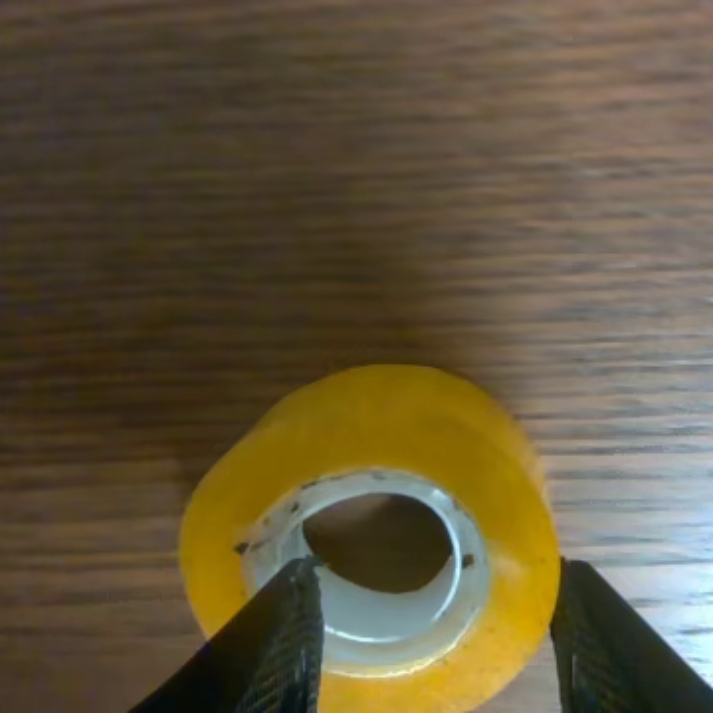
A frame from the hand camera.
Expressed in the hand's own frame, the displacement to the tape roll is 0.7 centimetres left, 2.5 centimetres up and 0.5 centimetres forward.
